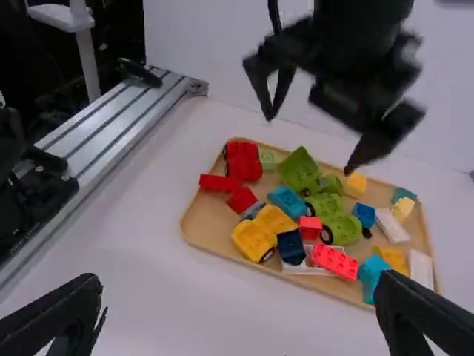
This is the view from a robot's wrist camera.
For someone being photographed and looking back at this camera, is the black-and-white wheel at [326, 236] on their left or right? Left
Which way should the camera turn, left or right, for the black-and-white wheel to leave the frame before whatever is at the centre of the current view does? Left
